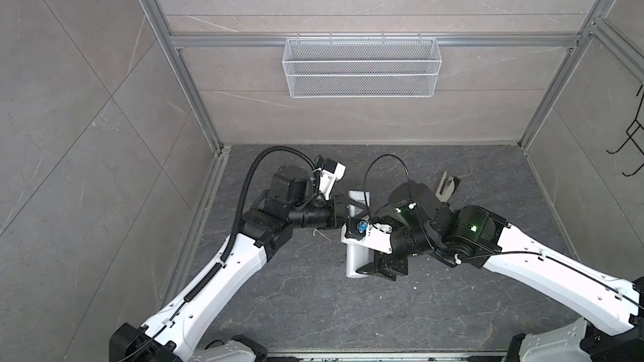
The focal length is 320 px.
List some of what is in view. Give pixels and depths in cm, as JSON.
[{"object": "small white bent wire", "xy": [314, 233], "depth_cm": 98.8}]
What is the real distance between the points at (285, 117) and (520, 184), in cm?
86.3
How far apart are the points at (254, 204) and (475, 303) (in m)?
0.64
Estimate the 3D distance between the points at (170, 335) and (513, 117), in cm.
119.1
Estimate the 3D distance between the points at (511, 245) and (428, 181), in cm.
67.3
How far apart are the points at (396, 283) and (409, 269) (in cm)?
5.7
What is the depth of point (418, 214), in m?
0.51
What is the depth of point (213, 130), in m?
1.19
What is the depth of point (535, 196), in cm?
108.7
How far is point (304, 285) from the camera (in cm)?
88.9
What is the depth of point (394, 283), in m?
0.89
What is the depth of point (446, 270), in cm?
91.8
